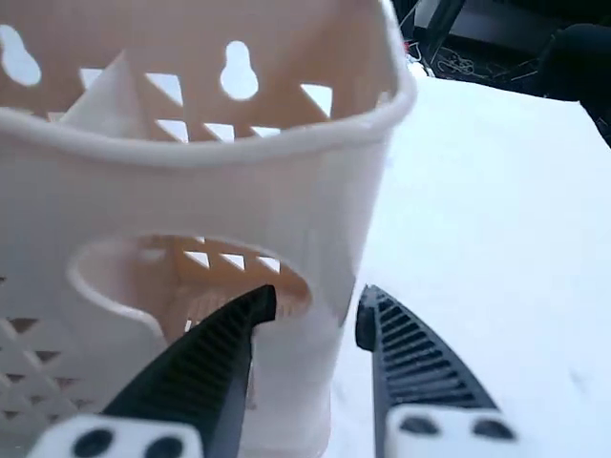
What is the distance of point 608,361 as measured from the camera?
0.293 meters

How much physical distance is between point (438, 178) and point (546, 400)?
0.597 ft

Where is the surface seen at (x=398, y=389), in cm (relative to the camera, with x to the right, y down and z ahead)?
(1.9, 3.3, 8.6)

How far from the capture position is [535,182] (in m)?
0.390

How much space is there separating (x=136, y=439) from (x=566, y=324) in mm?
319

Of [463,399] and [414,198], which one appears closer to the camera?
[463,399]

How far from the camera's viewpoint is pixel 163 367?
92 millimetres

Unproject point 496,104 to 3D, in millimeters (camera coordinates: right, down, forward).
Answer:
(203, -122, 451)

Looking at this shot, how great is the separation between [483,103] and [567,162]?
0.098 meters

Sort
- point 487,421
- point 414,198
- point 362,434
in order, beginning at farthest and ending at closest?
point 414,198 > point 362,434 > point 487,421

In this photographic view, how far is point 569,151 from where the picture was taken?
433 millimetres

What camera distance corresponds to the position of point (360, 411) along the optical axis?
0.241 m

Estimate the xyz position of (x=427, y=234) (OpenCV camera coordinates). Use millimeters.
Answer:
(97, 9, 331)

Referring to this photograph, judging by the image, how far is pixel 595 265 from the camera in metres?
0.345

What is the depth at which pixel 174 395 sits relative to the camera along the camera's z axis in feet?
0.281

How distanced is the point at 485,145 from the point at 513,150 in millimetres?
28

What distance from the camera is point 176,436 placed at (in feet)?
0.234

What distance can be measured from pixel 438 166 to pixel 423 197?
43 millimetres

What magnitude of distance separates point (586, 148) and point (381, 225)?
0.272 metres

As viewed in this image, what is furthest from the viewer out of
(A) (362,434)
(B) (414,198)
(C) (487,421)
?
(B) (414,198)

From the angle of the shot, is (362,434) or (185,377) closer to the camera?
(185,377)

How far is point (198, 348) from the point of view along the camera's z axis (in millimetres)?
99

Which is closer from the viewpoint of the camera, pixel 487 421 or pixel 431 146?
pixel 487 421
